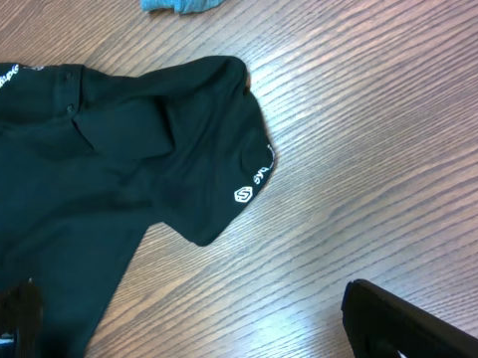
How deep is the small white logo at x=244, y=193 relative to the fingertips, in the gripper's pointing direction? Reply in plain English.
The approach-axis offset between the TCP and the small white logo at x=244, y=193 is 21.0 centimetres.

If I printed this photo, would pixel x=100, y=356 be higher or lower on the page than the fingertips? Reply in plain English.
Pixel x=100, y=356 is lower in the photo.

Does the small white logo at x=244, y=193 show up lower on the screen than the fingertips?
No.

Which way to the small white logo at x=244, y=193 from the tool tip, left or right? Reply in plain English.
Relative to the gripper, the small white logo at x=244, y=193 is on the right.

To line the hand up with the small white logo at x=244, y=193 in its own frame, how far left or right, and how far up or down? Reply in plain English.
The sideways and vertical offset from the gripper's axis to the small white logo at x=244, y=193 is 5.1 centimetres to the right and 7.4 centimetres down.

